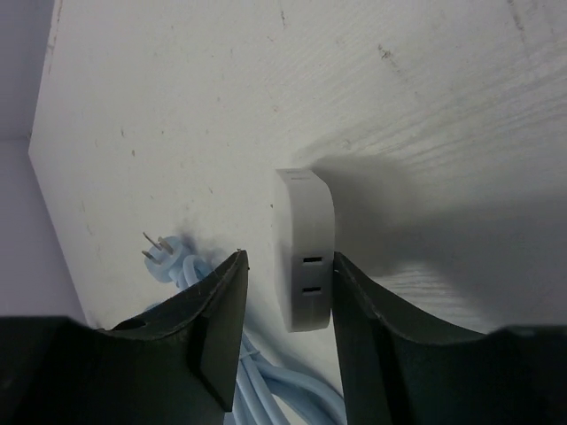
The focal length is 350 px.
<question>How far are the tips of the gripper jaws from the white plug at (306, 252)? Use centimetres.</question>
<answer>roughly 1.8 cm</answer>
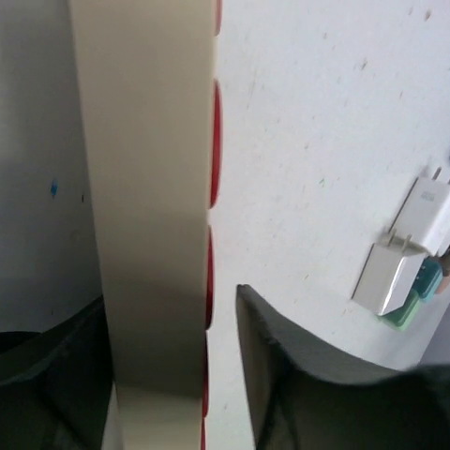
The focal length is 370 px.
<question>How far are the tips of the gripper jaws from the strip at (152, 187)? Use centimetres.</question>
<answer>roughly 7.4 cm</answer>
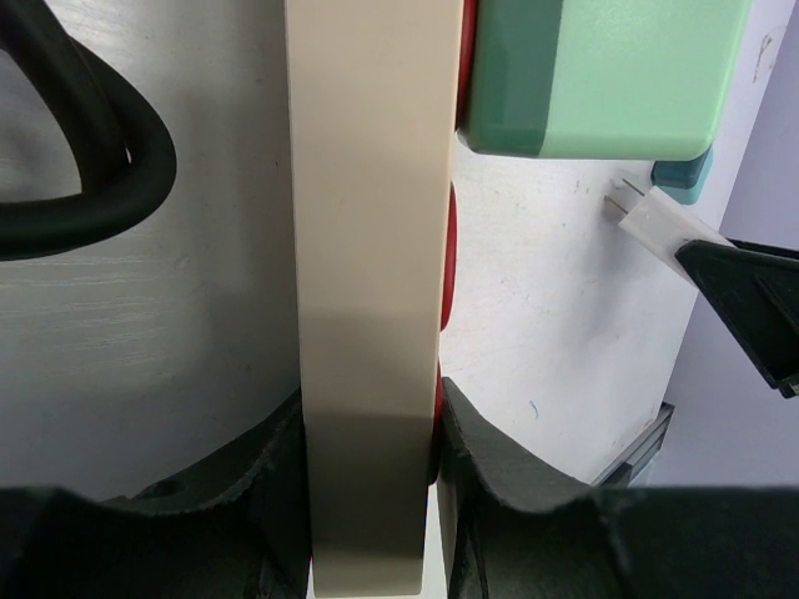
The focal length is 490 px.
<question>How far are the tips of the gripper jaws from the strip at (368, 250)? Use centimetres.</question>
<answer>roughly 6.7 cm</answer>
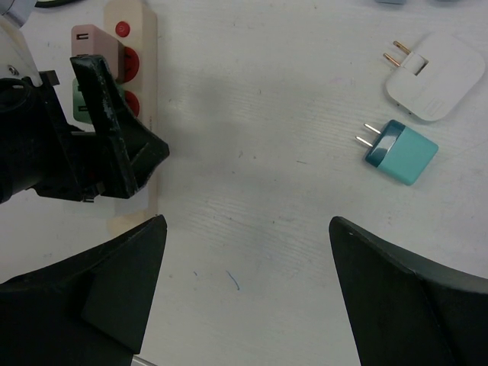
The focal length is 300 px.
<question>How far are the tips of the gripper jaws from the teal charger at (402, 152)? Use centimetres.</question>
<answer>roughly 16.5 cm</answer>
